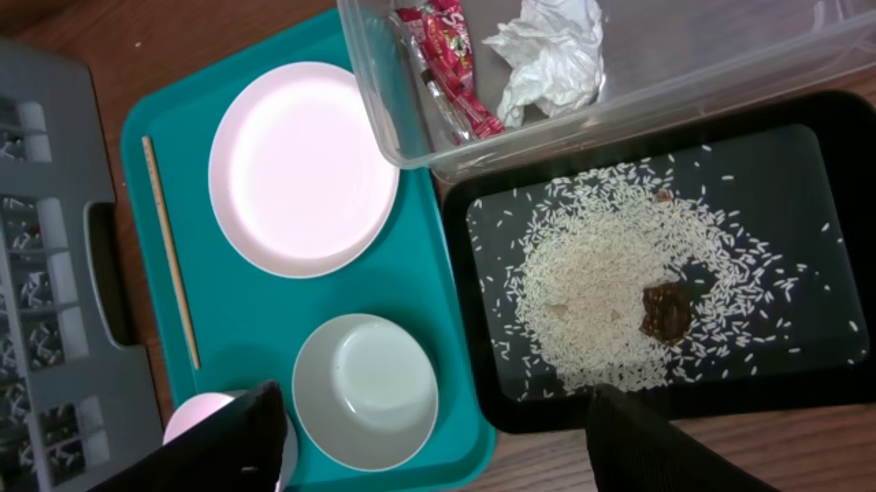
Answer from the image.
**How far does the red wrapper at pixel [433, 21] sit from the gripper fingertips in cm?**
32.8 cm

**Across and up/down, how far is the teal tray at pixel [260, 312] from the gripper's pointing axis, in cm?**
left: 16.5 cm; down: 16.0 cm

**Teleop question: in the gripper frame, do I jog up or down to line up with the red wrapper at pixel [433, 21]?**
up

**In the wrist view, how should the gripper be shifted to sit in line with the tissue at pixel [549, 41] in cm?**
right: 7.6 cm; up: 7.2 cm

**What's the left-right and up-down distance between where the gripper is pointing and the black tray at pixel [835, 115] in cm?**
right: 25.2 cm; up: 3.0 cm

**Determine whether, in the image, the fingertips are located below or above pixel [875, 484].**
above

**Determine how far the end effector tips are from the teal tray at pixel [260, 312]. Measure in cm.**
36.2 cm

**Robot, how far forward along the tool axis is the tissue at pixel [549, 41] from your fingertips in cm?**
25.6 cm

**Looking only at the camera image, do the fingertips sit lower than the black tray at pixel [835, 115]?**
yes

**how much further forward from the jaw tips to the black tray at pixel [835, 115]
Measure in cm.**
21.7 cm

